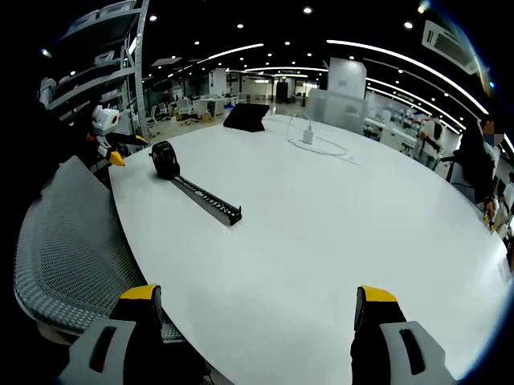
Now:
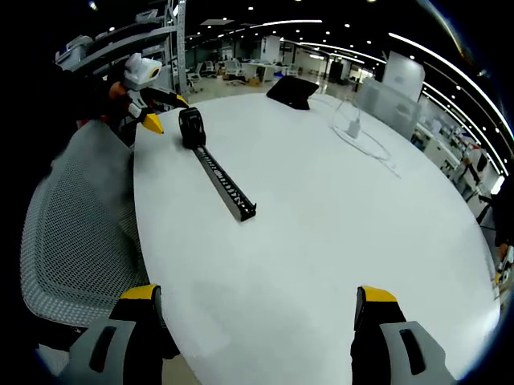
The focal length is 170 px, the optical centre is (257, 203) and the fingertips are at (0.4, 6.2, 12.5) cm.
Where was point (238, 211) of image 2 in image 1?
[227, 217]
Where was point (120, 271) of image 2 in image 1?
[114, 287]
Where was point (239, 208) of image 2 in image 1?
[227, 214]
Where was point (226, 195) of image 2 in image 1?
[210, 208]
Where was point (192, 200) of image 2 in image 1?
[180, 219]
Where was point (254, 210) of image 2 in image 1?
[240, 213]
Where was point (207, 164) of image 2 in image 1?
[186, 188]
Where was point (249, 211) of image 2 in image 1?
[235, 215]
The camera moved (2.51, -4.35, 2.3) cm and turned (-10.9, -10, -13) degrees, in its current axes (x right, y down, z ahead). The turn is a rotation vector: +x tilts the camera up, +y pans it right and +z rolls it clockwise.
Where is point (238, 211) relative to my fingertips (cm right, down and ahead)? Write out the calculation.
In image 1: (227, 217)
Lens distortion: small
Without the rotation = (227, 217) rotated by (10.9, 10, 13) degrees = (258, 181)
Disparity in y = 181 − 211 = -30 px
Pixels from centre = 181 − 203 = -22 px
Depth = (focal length × move down − pixels from centre × move ahead) / disparity = (170 × (-4.35) − (-22) × 2.3) / (-30) = (-739.5 − (-50.6)) / (-30) = -688.9 / (-30) = 23.0 cm
Right of the camera = (x − centre x) × depth / focal length = (238 − 257) × 23.0 / 170 = -2.6 cm
Down from the camera = (y − centre y) × depth / focal length = (211 − 203) × 23.0 / 170 = 1.1 cm
From the fingertips = (right, down, depth) − fingertips = (-2.6, 1.1, 23.0) − (0.4, 6.2, 12.5) = (-3.0, -5.1, 10.5) cm
Is that point where the fingertips would close? no
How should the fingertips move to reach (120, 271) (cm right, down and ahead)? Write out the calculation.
In image 1: (114, 287)
Lens distortion: too large to triangulate
Depth by eye ≈ 15.6 cm
Right of the camera ≈ -18.1 cm
Down from the camera ≈ 9.0 cm
From the fingertips = (right, down, depth) − fingertips = (-18.1, 9.0, 15.6) − (0.4, 6.2, 12.5) = (-18.5, 2.8, 3.1) cm
Is that point where the fingertips would close? no
